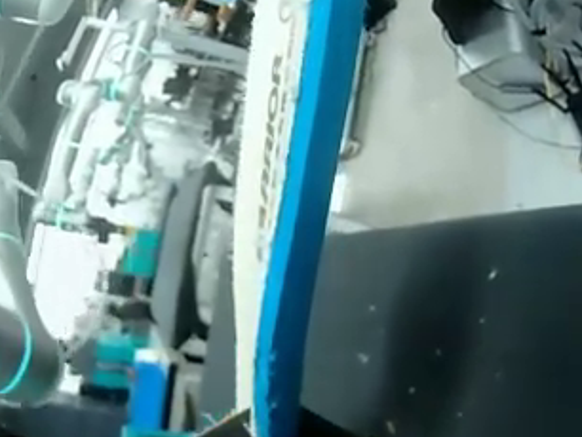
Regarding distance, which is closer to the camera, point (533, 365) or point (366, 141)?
point (533, 365)

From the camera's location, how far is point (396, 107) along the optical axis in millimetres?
1676

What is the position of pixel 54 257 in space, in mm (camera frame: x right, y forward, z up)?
(-2624, 3905, -371)

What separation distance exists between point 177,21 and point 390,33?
3.615ft

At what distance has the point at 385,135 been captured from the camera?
1.71m

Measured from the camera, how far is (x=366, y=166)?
1789 mm

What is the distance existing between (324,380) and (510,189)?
2.807 ft

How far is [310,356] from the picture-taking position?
40.0 centimetres

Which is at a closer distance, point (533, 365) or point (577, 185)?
point (533, 365)

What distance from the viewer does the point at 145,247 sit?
2.80m

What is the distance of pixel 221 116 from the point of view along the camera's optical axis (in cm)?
368.9

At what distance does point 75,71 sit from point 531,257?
4.98 m

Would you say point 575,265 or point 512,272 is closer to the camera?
point 575,265

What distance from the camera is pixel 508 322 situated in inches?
7.91

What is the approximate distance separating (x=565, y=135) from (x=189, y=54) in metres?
1.93

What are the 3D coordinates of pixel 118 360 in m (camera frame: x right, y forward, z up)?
(-0.889, 1.846, -0.715)

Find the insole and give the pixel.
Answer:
(293, 143)

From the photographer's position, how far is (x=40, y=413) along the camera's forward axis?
1.44m
